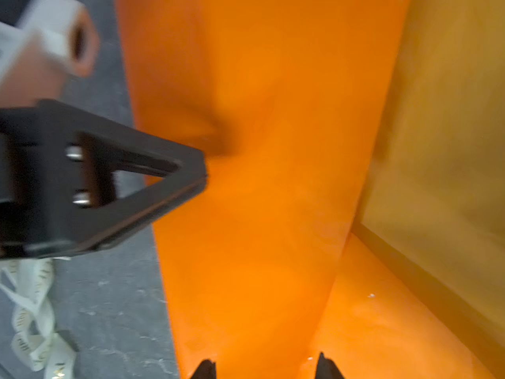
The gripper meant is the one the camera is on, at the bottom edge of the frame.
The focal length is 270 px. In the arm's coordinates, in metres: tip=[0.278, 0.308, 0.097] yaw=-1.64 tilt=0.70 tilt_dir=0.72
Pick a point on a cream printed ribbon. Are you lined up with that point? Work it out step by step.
Cream printed ribbon: at (41, 348)
Where the gripper would land if lowered vertically: (329, 310)
Error right in the image ≈ -0.363 m
Error up in the image ≈ -0.095 m
Image right, in the arm's axes = (cos(yaw), sin(yaw)) = (cos(-1.64), sin(-1.64)) = (-0.069, -0.998)
Image up, in the arm's axes = (-sin(yaw), cos(yaw)) = (0.998, -0.069)
Move = error right × image right + error up × image up = -0.363 × (-0.069, -0.998) + (-0.095) × (0.998, -0.069) = (-0.070, 0.369) m
Target = tip + move = (0.278, 0.308) + (-0.070, 0.369) = (0.208, 0.677) m
Distance to move = √((-0.070)² + 0.369²) = 0.376 m
Lined up (within 0.02 m)? 0.376 ≥ 0.02, so no
